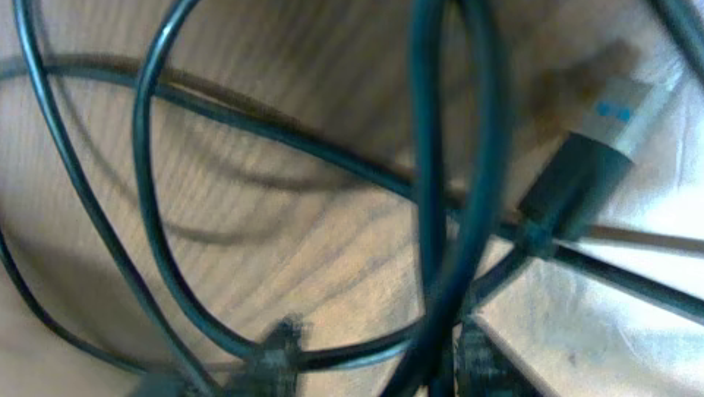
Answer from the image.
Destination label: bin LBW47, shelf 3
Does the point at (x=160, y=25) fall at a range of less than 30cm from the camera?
Yep.
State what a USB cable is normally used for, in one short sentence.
It is used to carry power or data between devices.
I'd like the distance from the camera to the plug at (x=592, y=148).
8.8cm.
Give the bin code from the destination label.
LBW47
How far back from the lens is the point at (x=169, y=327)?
20.6cm.
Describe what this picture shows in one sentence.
A dark cable lies in loose loops over a wood-grained surface, with a plug that has a metal end at the right.
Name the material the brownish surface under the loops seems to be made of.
Wood, or something with a wood-grain look.
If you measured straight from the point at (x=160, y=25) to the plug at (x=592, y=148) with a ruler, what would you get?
10.8cm.
